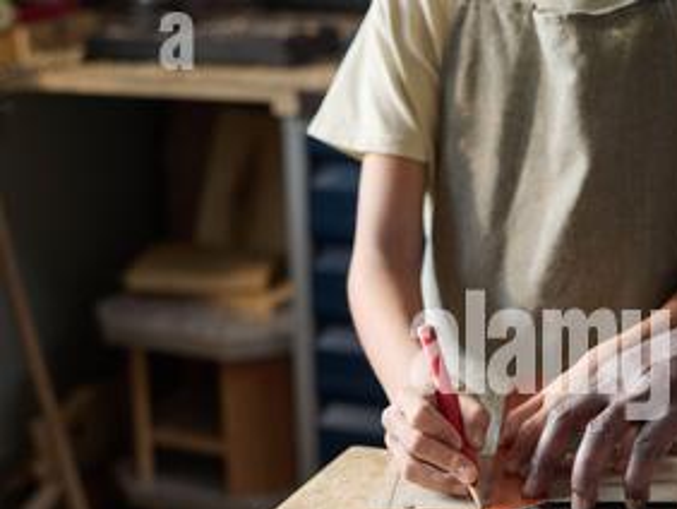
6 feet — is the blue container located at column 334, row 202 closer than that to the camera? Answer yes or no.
no
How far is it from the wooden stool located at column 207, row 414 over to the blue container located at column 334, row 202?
Somewhere around 1.5 feet.
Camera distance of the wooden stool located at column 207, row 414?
It's about 10.7 feet away.
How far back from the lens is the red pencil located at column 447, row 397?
5.9 feet or so.
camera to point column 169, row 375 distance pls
Its depth is about 11.4 feet.
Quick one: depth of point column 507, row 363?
About 6.9 feet from the camera.
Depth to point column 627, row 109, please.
Its depth is about 6.6 feet.
